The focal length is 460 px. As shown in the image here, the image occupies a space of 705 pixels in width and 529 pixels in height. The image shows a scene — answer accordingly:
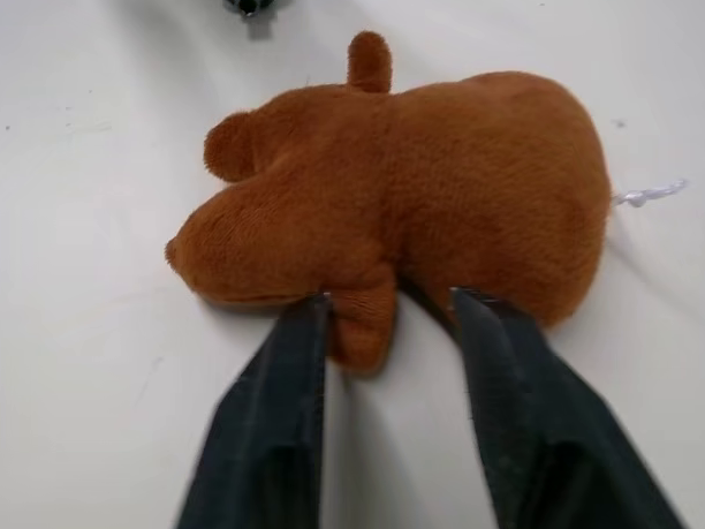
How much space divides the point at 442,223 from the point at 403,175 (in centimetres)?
1.5

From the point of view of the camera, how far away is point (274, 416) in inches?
2.53

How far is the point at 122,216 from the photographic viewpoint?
0.501 feet

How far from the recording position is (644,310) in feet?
0.454

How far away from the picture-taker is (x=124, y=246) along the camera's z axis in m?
0.146

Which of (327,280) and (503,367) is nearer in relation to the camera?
(503,367)

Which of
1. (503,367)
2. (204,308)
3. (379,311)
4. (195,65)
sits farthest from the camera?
(195,65)

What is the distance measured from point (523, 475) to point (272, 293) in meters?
0.071

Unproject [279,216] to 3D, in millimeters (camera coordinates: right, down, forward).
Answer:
(-18, -12, 110)

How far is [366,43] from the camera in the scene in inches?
4.80

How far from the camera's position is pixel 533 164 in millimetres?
110

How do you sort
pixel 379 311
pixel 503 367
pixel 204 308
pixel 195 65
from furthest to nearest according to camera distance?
pixel 195 65, pixel 204 308, pixel 379 311, pixel 503 367

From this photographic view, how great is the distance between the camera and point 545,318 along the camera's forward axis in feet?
0.357

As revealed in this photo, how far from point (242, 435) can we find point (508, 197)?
0.080m

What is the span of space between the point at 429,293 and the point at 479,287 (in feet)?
0.044

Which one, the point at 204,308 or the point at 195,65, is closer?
the point at 204,308

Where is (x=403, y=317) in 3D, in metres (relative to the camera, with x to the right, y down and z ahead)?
(0.015, 0.015, 0.132)

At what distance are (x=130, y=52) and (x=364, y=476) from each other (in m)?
0.213

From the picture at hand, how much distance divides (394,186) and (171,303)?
74 millimetres

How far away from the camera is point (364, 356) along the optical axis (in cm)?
11.3

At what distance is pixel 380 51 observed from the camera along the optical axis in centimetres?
12.2

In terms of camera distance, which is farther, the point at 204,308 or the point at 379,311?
the point at 204,308

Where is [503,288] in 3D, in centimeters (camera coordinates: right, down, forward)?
(3.5, 0.6, 10.6)
